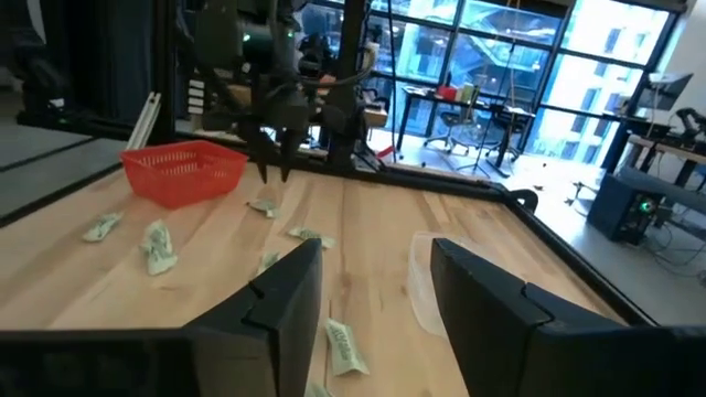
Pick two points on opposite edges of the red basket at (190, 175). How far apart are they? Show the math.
Physical span: about 16.0 cm
Edge pixels: (130, 182), (244, 165)
Span in the image = sqrt((244 - 130)^2 + (182 - 165)^2) = 115 px
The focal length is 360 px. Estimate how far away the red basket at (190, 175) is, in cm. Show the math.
Distance from the camera = focal length * physical span / span in the image = 360 * 16.0 / 115 = 50.1 cm
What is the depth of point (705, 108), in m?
3.174
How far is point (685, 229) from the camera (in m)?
2.958
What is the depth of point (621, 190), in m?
3.105
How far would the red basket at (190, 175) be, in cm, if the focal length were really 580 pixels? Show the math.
Distance from the camera = focal length * physical span / span in the image = 580 * 16.0 / 115 = 80.7 cm
